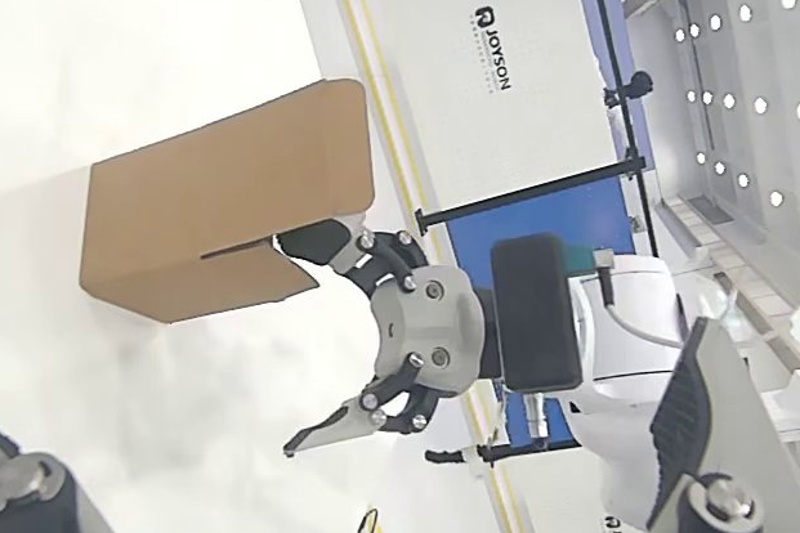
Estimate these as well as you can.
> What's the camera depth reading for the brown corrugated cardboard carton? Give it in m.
0.326
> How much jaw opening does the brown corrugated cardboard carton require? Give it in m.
0.103
